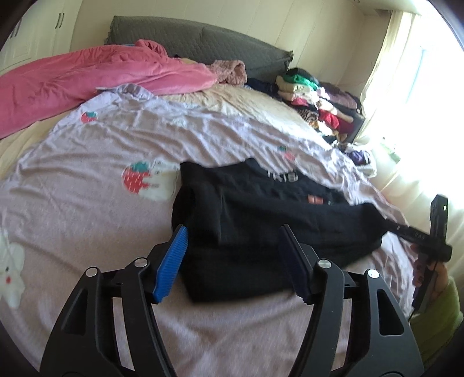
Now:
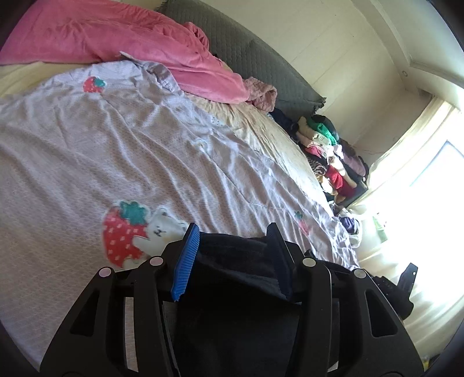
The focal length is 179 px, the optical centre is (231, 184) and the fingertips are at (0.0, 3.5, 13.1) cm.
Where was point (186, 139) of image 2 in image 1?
[165, 122]
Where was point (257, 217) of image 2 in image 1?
[235, 154]
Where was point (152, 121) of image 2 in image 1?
[139, 120]
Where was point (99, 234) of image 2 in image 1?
[121, 182]
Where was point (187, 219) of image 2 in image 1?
[176, 162]
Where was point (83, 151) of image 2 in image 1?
[100, 149]
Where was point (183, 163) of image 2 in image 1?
[167, 135]
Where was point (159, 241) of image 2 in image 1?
[159, 176]
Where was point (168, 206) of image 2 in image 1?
[162, 158]
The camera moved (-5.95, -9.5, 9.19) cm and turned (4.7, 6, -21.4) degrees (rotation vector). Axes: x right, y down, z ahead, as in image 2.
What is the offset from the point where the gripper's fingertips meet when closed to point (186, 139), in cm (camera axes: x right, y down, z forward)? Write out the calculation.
Same point in image 1: (165, 122)
Lens distortion: too large to triangulate
Estimated depth: about 30.1 cm
Right of the camera: about -8.0 cm
Down from the camera: about -8.1 cm
From the fingertips = (right, down, depth) - fingertips = (-8.0, -8.1, 30.1) - (0.0, 3.5, 13.1) = (-8.0, -11.6, 17.0) cm
Between the fingers? no
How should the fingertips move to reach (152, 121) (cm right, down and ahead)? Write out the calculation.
Same point in image 1: (139, 120)
Lens distortion: too large to triangulate
Estimated depth: about 28.0 cm
Right of the camera: about -13.9 cm
Down from the camera: about -11.2 cm
From the fingertips = (right, down, depth) - fingertips = (-13.9, -11.2, 28.0) - (0.0, 3.5, 13.1) = (-13.9, -14.7, 14.9) cm
Between the fingers? no
